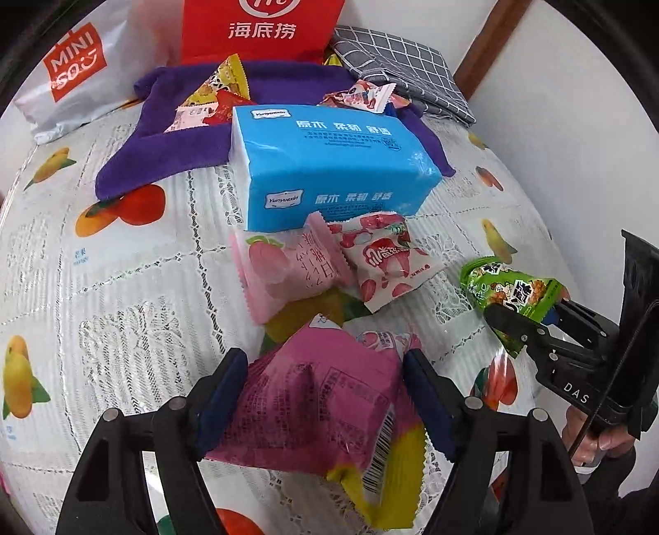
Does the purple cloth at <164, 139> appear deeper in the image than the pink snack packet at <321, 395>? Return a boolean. True
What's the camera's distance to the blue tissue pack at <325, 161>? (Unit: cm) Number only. 13.8
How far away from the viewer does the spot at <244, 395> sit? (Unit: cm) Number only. 9.4
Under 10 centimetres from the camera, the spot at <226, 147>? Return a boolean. False
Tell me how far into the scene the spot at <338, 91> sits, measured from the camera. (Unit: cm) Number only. 26.9
